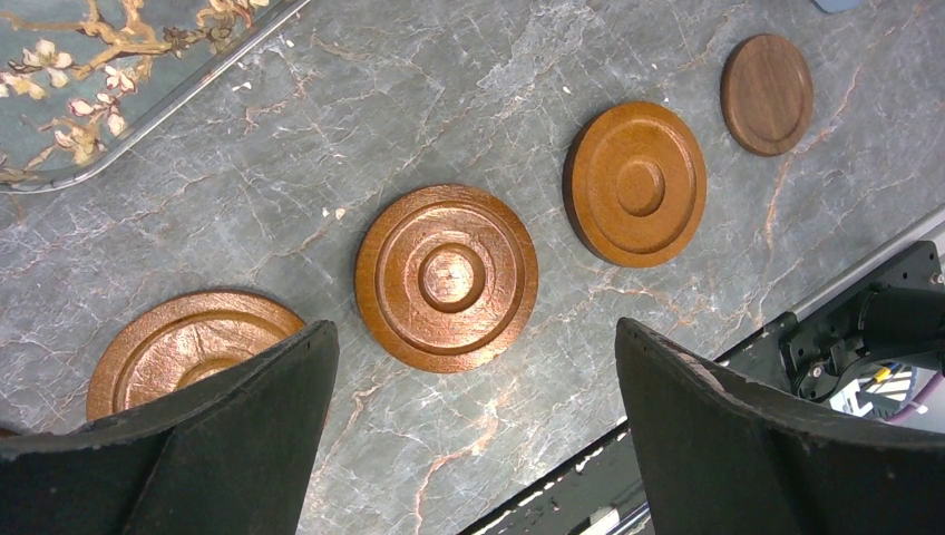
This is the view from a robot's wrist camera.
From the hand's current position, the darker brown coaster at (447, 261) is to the left.
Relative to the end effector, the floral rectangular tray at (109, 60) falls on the left.
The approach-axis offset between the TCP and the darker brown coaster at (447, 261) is 101 millimeters.
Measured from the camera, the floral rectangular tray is 221 millimeters away.
